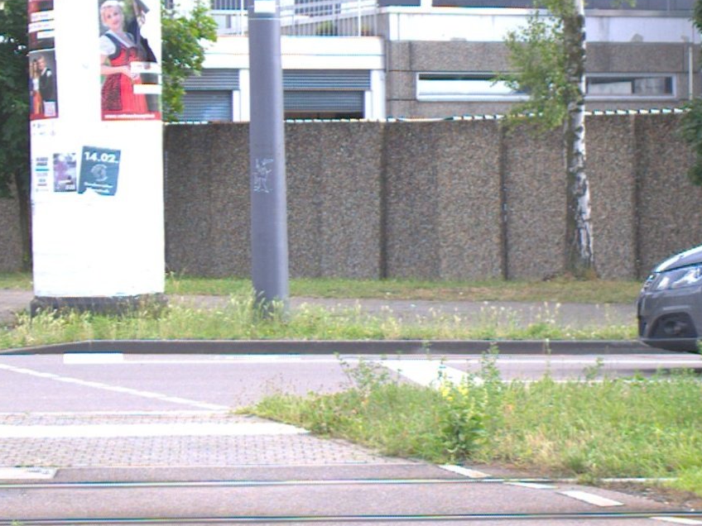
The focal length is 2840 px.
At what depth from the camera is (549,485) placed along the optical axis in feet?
45.0

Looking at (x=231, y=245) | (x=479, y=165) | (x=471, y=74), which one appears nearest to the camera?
(x=479, y=165)

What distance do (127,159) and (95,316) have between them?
4565mm

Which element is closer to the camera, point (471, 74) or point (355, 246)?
point (355, 246)

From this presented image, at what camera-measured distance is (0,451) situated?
1515 cm

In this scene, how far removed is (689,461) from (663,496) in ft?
2.16

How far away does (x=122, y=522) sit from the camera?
40.2ft

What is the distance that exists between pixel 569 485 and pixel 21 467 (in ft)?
9.29

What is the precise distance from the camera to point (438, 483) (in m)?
13.8

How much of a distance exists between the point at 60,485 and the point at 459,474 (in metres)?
1.97

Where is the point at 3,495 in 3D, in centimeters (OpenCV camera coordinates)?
(-163, 109, 1333)

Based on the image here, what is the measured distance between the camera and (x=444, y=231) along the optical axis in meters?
40.9

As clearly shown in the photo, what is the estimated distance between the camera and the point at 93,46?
30.1 m

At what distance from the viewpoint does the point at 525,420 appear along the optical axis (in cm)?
1545

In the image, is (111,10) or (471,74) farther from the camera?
(471,74)

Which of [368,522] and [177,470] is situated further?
[177,470]

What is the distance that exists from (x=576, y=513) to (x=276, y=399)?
660cm

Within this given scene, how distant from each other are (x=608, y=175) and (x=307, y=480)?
23.0 m

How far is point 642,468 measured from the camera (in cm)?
1390

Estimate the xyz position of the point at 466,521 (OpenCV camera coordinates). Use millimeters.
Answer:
(499, 1112, 12355)

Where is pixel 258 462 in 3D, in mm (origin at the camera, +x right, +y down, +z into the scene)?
(-475, 1021, 14628)

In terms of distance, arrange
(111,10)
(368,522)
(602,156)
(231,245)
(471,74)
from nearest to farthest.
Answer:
(368,522) → (111,10) → (602,156) → (231,245) → (471,74)

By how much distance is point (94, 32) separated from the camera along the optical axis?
3013 centimetres
